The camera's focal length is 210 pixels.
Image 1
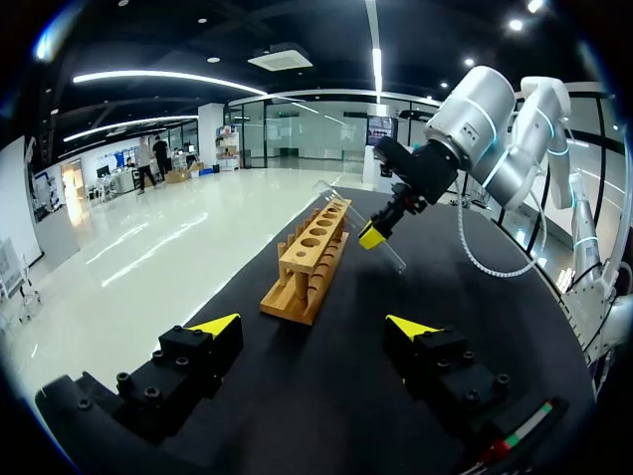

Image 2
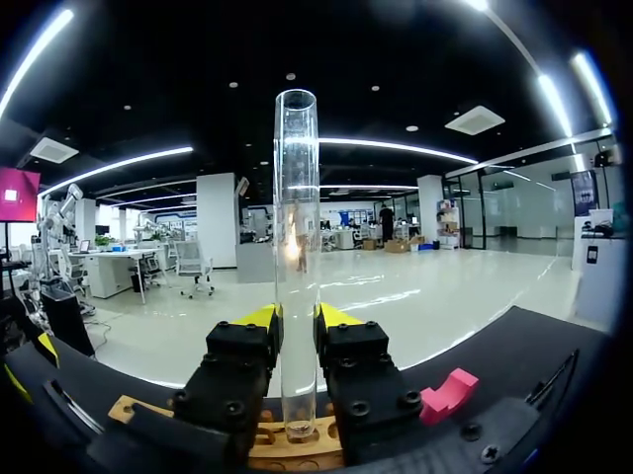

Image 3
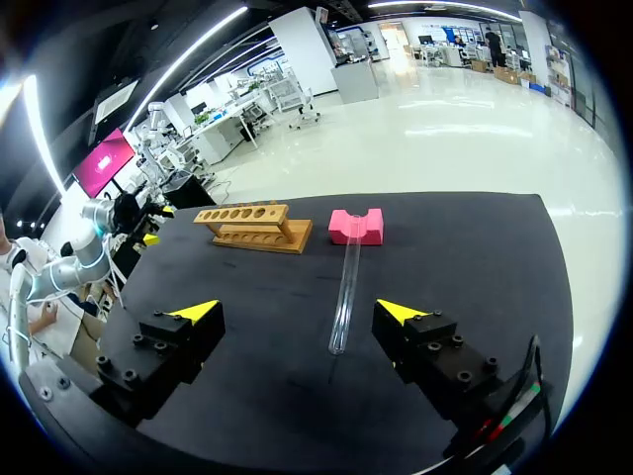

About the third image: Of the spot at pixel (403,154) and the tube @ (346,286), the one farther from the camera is the spot at pixel (403,154).
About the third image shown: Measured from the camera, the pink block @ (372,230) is 28.6 cm away.
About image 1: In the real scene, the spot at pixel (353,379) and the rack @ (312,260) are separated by 13.1 cm, point to point.
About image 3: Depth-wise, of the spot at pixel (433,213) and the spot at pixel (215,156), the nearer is the spot at pixel (433,213).
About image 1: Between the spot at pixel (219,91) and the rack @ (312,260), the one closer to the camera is the rack @ (312,260).
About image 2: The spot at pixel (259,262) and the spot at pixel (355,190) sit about 330.4 cm from each other.
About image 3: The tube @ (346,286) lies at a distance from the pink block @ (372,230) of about 8.8 cm.
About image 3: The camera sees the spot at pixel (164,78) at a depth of 317.3 cm.
